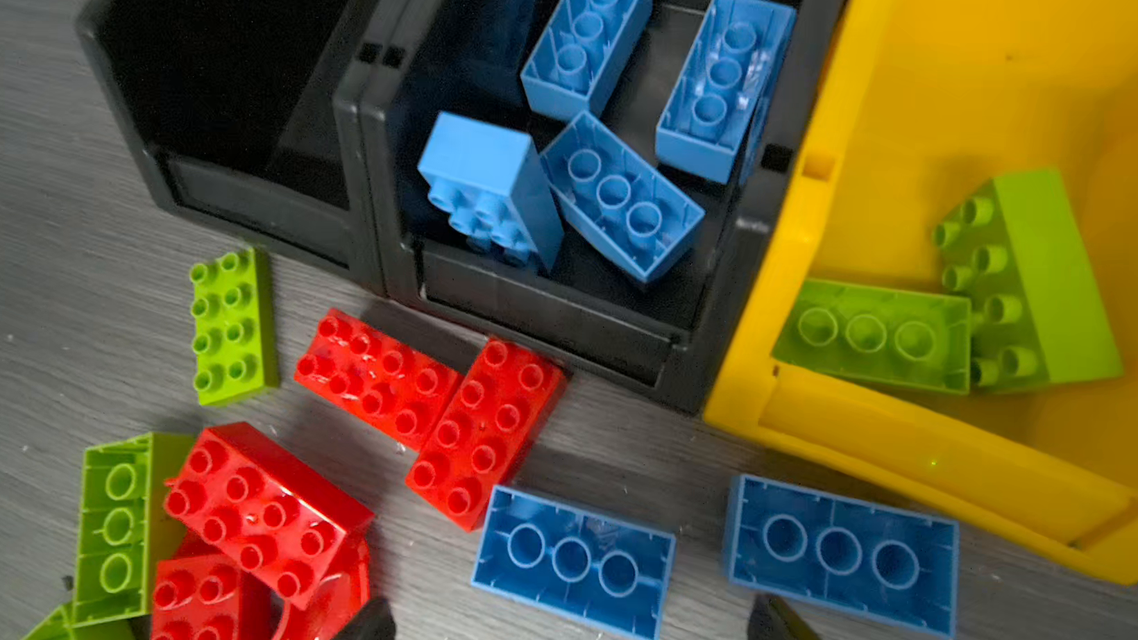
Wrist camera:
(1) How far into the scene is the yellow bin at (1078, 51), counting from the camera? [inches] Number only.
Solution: 6.8
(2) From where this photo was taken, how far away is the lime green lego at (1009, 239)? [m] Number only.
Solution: 0.146
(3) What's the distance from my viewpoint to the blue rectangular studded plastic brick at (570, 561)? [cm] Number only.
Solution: 16.0
